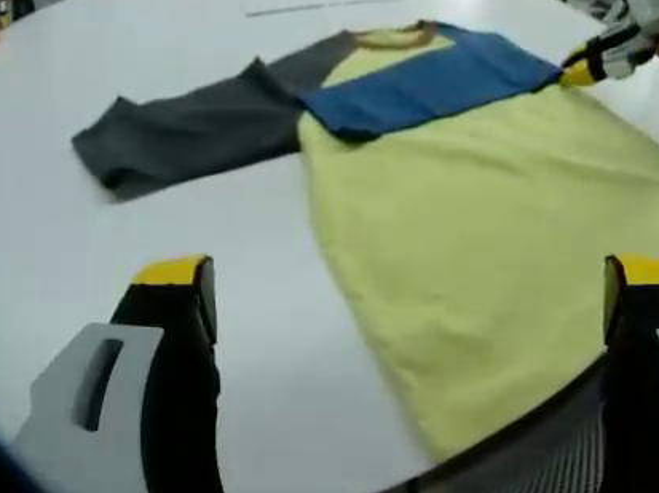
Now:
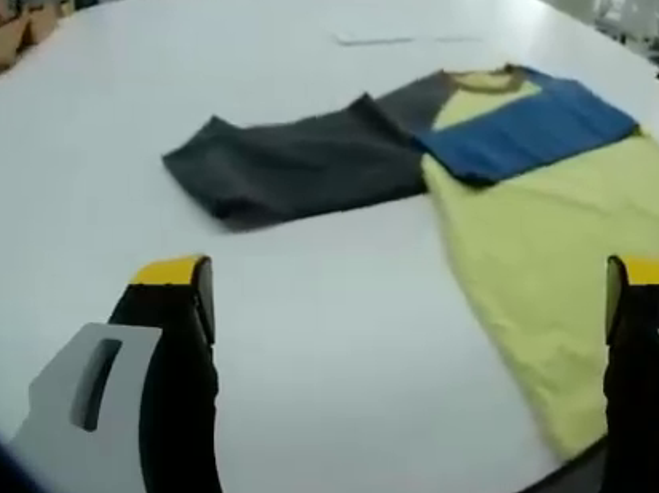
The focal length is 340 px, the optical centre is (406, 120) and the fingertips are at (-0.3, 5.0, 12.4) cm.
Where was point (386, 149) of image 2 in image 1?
[270, 110]
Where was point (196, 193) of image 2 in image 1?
[95, 169]
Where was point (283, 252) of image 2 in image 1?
[163, 217]
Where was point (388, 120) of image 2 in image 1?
[275, 82]
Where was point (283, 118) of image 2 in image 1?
[179, 91]
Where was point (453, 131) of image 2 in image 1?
[340, 88]
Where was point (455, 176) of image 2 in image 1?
[330, 131]
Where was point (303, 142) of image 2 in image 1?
[193, 112]
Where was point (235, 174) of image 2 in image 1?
[129, 148]
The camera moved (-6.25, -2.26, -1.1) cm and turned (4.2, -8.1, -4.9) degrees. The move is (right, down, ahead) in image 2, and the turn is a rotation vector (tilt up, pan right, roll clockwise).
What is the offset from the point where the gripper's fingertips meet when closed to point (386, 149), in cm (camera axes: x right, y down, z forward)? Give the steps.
Match in image 1: (270, 110)
Lens distortion: too large to triangulate
Depth ≈ 31.6 cm
Right of the camera = (x − centre x) × depth / focal length = (386 − 406) × 31.6 / 340 = -1.9 cm
Down from the camera = (y − centre y) × depth / focal length = (149 − 120) × 31.6 / 340 = 2.7 cm
From the fingertips = (right, down, depth) − fingertips = (-1.9, 2.7, 31.6) − (-0.3, 5.0, 12.4) = (-1.6, -2.3, 19.2) cm
Between the fingers? no
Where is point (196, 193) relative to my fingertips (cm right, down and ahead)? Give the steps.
Match in image 1: (95, 169)
Lens distortion: too large to triangulate
Depth ≈ 24.3 cm
Right of the camera ≈ -17.7 cm
Down from the camera ≈ 6.2 cm
From the fingertips = (right, down, depth) − fingertips = (-17.7, 6.2, 24.3) − (-0.3, 5.0, 12.4) = (-17.4, 1.2, 11.9) cm
Between the fingers? no
